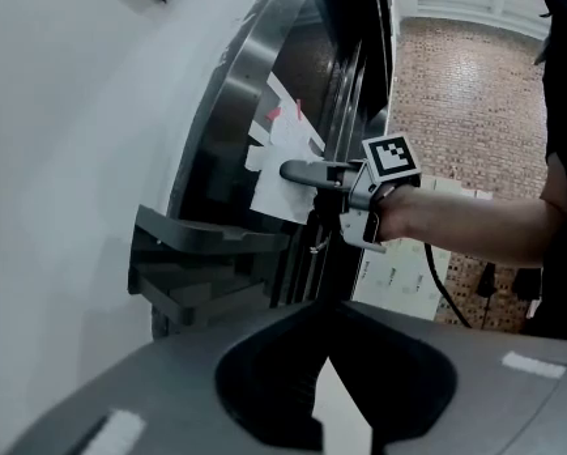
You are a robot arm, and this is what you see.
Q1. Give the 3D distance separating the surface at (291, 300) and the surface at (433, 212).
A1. approx. 23.9 centimetres

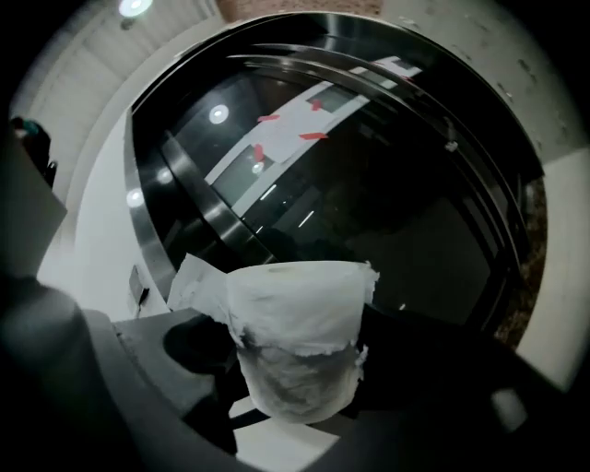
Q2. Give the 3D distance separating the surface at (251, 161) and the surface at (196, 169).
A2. approx. 25.3 centimetres

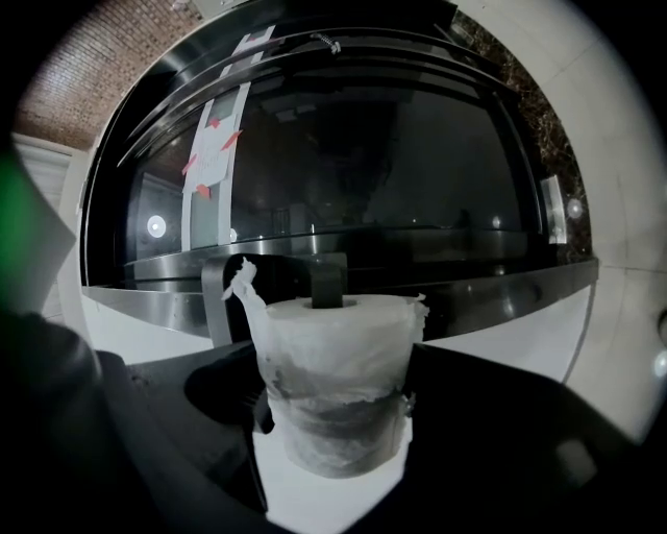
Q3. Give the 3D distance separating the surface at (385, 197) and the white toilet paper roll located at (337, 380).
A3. approx. 40.5 centimetres

